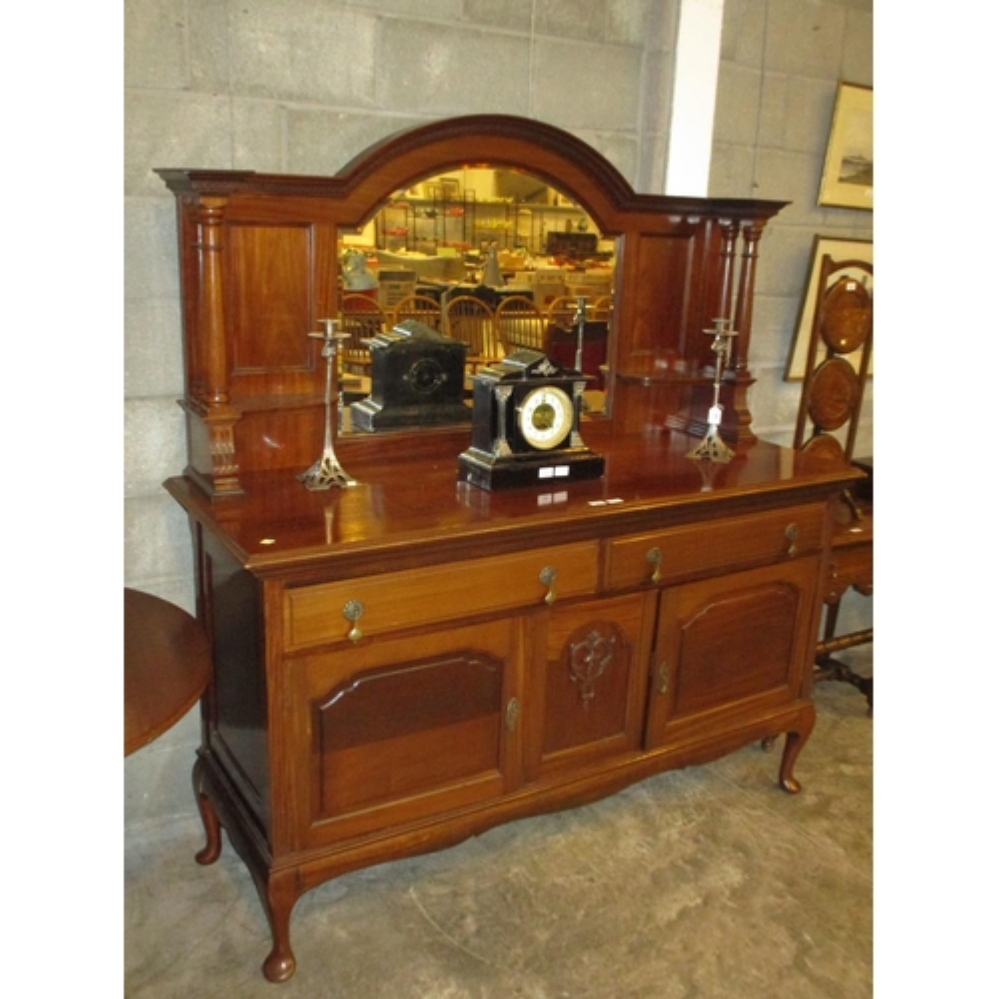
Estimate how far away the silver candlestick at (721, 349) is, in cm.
253.3
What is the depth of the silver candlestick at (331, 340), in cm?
210.5
